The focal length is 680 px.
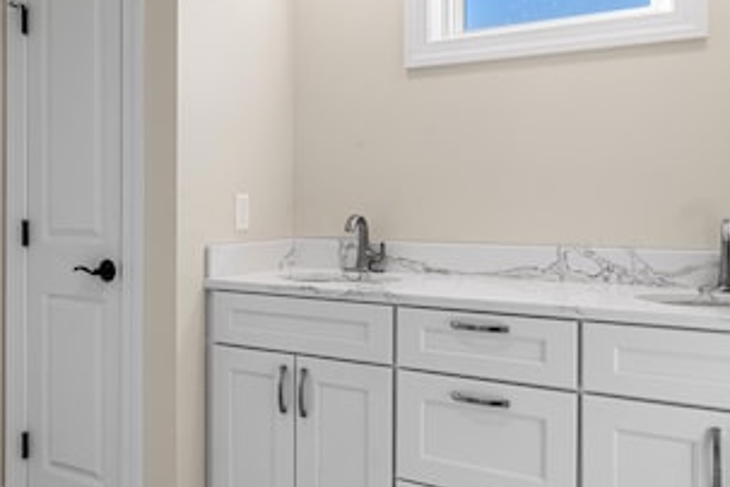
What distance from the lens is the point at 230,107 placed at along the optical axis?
2.26 metres

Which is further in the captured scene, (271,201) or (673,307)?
(271,201)

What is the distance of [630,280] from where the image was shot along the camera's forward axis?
2.18m

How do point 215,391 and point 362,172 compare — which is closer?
point 215,391

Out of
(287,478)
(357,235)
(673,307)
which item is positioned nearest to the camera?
(673,307)

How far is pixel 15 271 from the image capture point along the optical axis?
2332 mm

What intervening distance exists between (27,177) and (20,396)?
2.60 feet

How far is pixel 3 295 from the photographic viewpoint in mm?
2348

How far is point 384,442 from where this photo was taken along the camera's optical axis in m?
1.94

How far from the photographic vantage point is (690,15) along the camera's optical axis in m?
2.10

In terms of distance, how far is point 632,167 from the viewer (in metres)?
2.19

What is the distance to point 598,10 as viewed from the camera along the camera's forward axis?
2290mm

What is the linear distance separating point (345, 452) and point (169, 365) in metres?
0.59

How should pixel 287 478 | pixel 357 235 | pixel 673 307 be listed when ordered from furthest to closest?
pixel 357 235 → pixel 287 478 → pixel 673 307

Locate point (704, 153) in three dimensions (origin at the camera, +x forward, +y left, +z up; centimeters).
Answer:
(212, -98, 27)

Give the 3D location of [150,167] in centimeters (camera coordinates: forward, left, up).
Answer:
(205, 68, 24)

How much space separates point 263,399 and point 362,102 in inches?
44.8

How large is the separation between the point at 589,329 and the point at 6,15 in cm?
218

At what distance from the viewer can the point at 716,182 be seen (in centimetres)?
211

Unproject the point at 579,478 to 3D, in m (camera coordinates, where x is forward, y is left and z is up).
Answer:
(1.73, -0.50, -0.56)

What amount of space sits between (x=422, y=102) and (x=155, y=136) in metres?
0.96

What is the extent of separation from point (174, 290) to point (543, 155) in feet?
4.14
